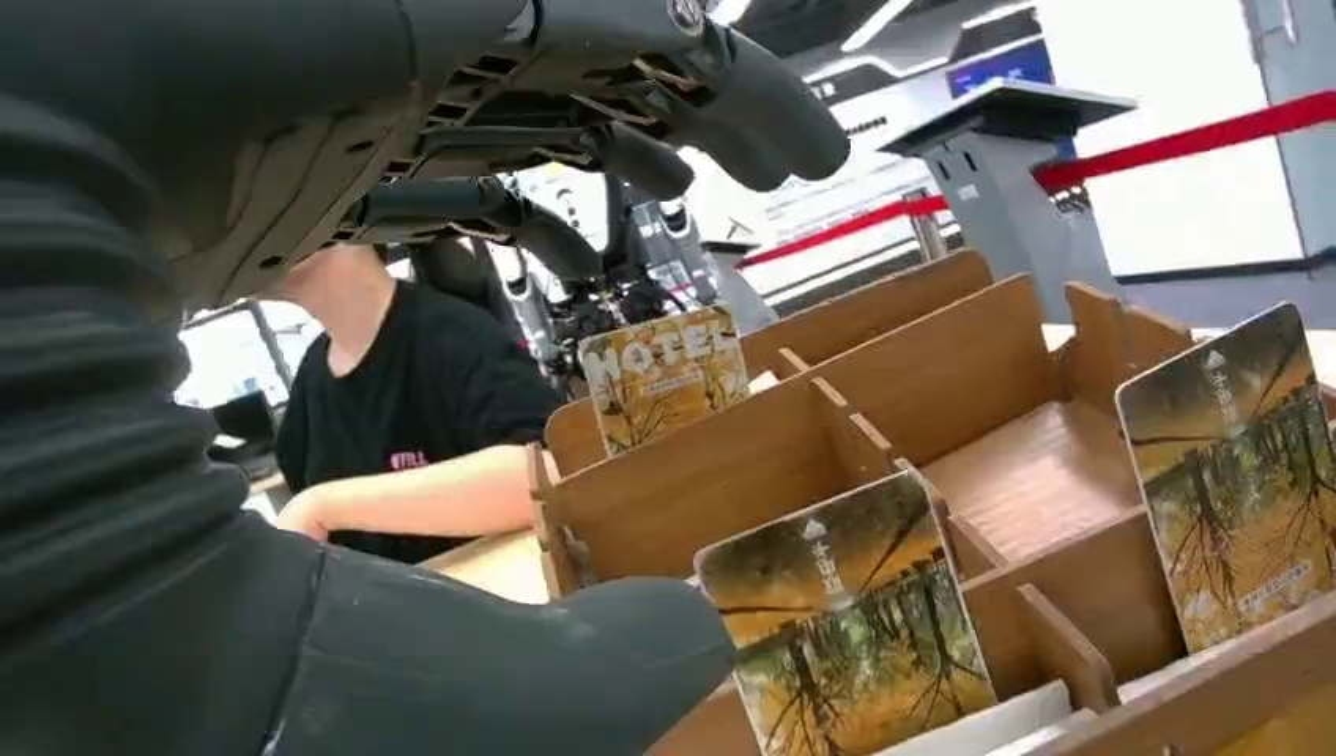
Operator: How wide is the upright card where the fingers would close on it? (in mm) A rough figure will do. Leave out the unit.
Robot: 37
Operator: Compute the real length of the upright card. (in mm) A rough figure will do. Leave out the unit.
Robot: 54
